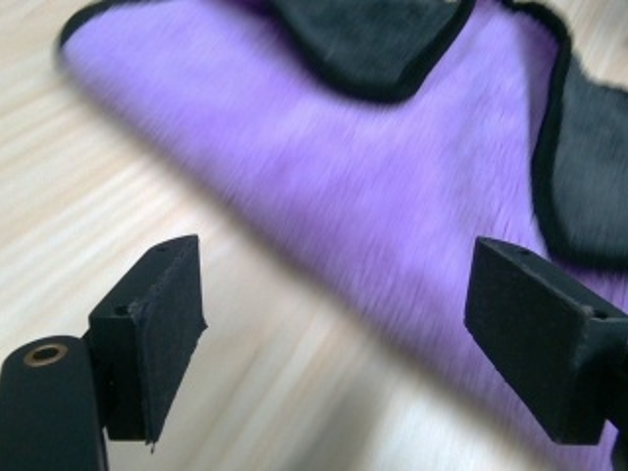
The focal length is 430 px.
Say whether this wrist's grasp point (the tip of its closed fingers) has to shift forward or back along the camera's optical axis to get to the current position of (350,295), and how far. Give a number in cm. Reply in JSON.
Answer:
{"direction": "forward", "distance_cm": 2.5}

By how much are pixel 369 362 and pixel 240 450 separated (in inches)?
1.82

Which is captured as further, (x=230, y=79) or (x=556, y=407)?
(x=230, y=79)

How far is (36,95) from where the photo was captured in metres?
0.172

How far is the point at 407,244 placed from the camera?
144mm

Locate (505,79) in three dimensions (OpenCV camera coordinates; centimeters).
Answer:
(9.3, -7.6, 21.0)

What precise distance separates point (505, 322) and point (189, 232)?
10.4 cm

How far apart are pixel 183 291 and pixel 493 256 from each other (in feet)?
0.215

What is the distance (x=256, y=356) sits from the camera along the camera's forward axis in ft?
0.425

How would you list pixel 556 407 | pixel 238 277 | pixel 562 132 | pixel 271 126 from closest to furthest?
pixel 556 407, pixel 238 277, pixel 271 126, pixel 562 132

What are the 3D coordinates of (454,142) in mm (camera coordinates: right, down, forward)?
(58, -39, 179)

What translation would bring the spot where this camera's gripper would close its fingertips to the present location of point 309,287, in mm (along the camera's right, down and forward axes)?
(-7, 10, 31)

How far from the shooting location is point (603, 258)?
0.156 metres

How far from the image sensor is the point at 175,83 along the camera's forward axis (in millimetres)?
165

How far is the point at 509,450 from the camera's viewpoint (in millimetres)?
127

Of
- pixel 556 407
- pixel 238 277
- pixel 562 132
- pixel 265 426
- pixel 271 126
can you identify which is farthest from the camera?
pixel 562 132

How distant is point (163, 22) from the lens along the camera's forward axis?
7.18 inches

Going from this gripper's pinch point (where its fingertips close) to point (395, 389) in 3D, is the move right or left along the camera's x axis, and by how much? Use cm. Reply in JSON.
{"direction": "right", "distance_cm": 1.9}

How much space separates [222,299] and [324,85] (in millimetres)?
105

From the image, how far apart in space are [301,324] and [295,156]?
2.44 inches

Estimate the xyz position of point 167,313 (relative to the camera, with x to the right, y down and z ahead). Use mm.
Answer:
(-27, 14, 76)

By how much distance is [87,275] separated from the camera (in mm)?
134

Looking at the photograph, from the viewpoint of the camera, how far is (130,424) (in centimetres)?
6.7

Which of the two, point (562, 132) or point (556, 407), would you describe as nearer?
point (556, 407)

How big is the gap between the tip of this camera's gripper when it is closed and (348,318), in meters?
0.034

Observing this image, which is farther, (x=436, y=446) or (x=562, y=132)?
(x=562, y=132)

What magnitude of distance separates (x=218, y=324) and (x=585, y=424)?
3.80 inches
